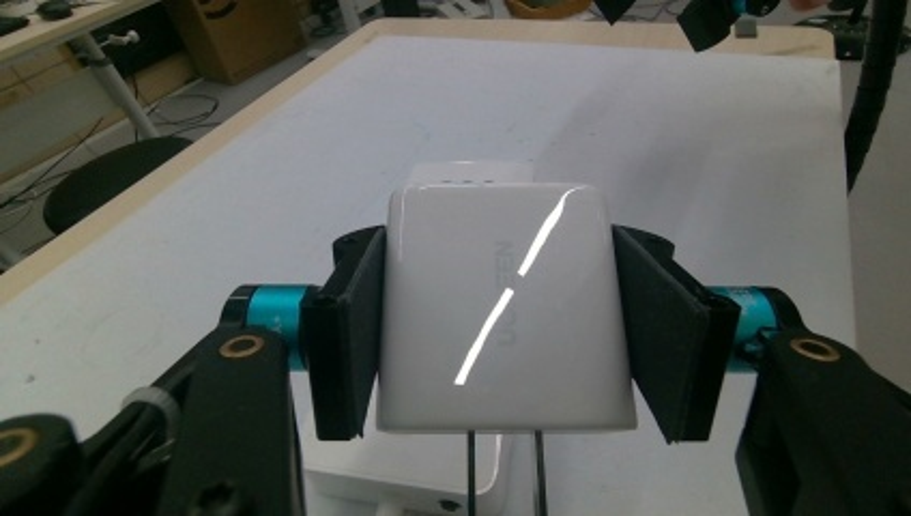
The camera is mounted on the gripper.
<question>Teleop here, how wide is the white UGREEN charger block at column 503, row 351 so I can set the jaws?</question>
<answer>About 4.0cm across.</answer>
